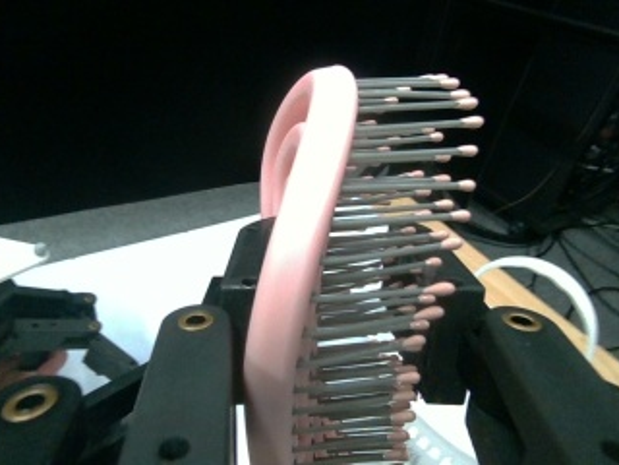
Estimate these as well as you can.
**Question:** Depth check: is the spot at pixel 387,436 in front of the spot at pixel 66,303 from the camera's point of view? Write 1 for yes and 0 for no.
**Answer:** 1

**Question:** From where the camera stands, is the spot at pixel 442,57 or the brush near 298,262 closer? Answer in a sentence.
**Answer:** For the spot at pixel 442,57 versus the brush near 298,262, closer to the camera is the brush near 298,262.

**Question:** Less than 3m between the lens and the spot at pixel 530,78? Write 1 for yes and 0 for no.
**Answer:** 1

**Question:** What depth does the camera see the spot at pixel 463,55 at? Answer in a sentence.
**Answer:** Seen from the camera, the spot at pixel 463,55 lies at a depth of 1.40m.

**Question:** Next: the spot at pixel 246,55 or the spot at pixel 532,200, which is closer to the camera? Answer in a sentence.
**Answer:** Between the spot at pixel 532,200 and the spot at pixel 246,55, the nearer to the camera turns out to be the spot at pixel 246,55.

**Question:** how far apart the brush near 298,262 and the spot at pixel 387,436
Answer in a sentence.
**Answer:** The vector from the brush near 298,262 to the spot at pixel 387,436 has a length of 0.04m.

